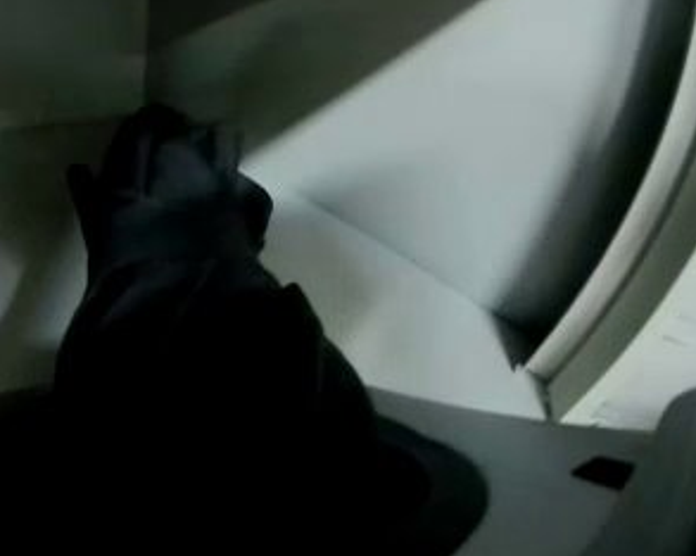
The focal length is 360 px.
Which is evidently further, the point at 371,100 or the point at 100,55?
the point at 100,55

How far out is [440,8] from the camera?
151mm

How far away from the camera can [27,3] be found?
149mm

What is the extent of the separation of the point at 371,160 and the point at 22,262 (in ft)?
0.63

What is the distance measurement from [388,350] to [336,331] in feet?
0.07

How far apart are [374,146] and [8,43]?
0.983 ft

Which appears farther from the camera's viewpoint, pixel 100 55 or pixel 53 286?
pixel 100 55

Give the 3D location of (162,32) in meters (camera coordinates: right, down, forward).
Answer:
(-0.151, -0.223, 0.243)

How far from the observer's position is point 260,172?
25.2 centimetres

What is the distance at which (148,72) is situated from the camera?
0.28m

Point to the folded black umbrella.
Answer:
(169, 286)

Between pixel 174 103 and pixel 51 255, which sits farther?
pixel 174 103

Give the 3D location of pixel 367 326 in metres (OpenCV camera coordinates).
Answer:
(0.008, 0.021, 0.165)

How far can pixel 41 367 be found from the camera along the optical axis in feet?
0.29

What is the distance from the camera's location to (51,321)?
102mm

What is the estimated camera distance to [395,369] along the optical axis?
0.15m

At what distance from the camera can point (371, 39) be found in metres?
0.17

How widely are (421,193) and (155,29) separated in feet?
0.92
